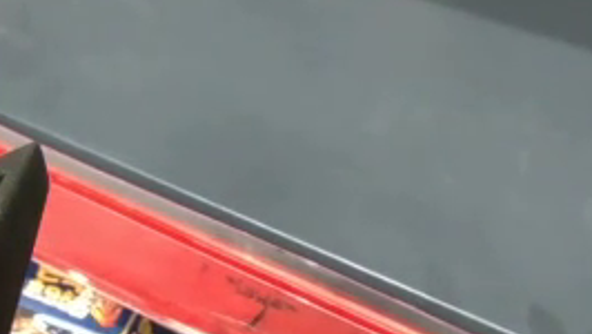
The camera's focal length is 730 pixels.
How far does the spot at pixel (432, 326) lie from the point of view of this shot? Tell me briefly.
Maybe 9.3 in.
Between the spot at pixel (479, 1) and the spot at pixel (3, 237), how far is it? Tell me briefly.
Around 11.0 in, point to point.
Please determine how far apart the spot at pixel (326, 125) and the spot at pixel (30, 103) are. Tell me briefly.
Somewhere around 4.5 in.
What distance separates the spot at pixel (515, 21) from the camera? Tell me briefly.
Estimated at 13.0 in.
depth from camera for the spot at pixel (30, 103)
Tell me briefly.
Around 11.0 in.
